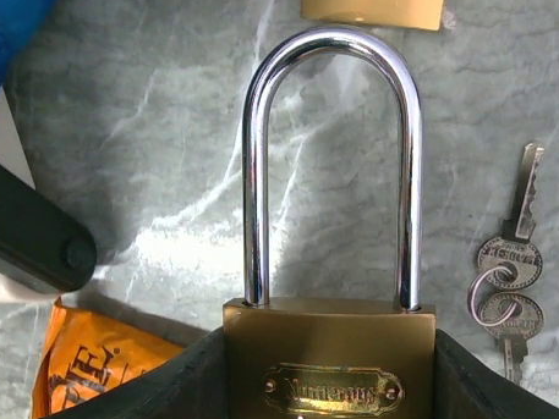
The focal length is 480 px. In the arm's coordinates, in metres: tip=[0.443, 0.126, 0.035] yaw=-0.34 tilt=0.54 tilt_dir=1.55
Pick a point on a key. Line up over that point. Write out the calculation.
Key: at (527, 321)
Going straight down, the gripper lands at: (330, 336)
Offset right in the image ≈ 0.061 m
Offset up in the image ≈ 0.000 m
Image right, in the arm's axes = (cos(yaw), sin(yaw)) = (cos(-0.34), sin(-0.34)) = (0.943, -0.333)
Image up, in the arm's axes = (-sin(yaw), cos(yaw)) = (0.333, 0.943)
Move = offset right * image right + offset up * image up = 0.061 * (0.943, -0.333) + 0.000 * (0.333, 0.943) = (0.058, -0.020) m
New position = tip + move = (0.443, 0.126) + (0.058, -0.020) = (0.501, 0.106) m
Distance to move = sqrt(0.058^2 + (-0.020)^2) = 0.061 m
Already lined up (within 0.02 m)? 0.061 >= 0.02, so no
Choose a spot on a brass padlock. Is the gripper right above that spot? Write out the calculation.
Brass padlock: at (329, 378)
Going straight down, the gripper lands at: (330, 336)
Offset right in the image ≈ 0.006 m
Offset up in the image ≈ 0.001 m
Image right, in the arm's axes = (cos(yaw), sin(yaw)) = (cos(-0.34), sin(-0.34)) = (0.943, -0.333)
Image up, in the arm's axes = (-sin(yaw), cos(yaw)) = (0.333, 0.943)
Move = offset right * image right + offset up * image up = 0.006 * (0.943, -0.333) + 0.001 * (0.333, 0.943) = (0.006, -0.001) m
New position = tip + move = (0.443, 0.126) + (0.006, -0.001) = (0.449, 0.125) m
Distance to move = sqrt(0.006^2 + (-0.001)^2) = 0.006 m
Lined up (within 0.02 m)? 0.006 < 0.02, so yes
